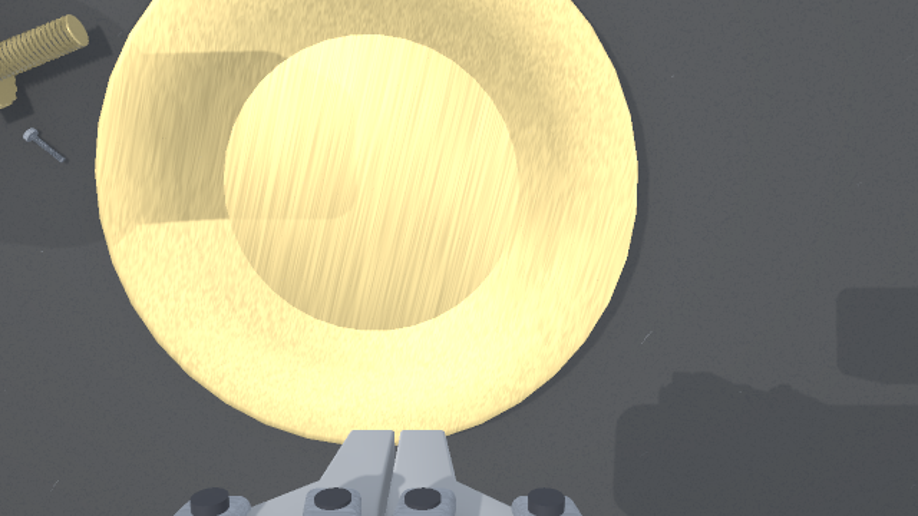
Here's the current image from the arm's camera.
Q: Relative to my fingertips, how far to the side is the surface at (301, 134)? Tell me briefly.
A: Maybe 2.7 inches left.
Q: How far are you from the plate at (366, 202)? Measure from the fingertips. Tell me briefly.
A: Something like 10.3 inches.
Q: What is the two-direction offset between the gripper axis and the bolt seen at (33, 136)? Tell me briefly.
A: 8.1 inches left and 1.9 inches up in the gripper's frame.
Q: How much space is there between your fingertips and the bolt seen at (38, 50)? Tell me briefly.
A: Looks like 12.6 inches.
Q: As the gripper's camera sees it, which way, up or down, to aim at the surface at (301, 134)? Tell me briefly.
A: Up, toward the surface at (301, 134).
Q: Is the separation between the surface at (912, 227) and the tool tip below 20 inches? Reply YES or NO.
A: YES.
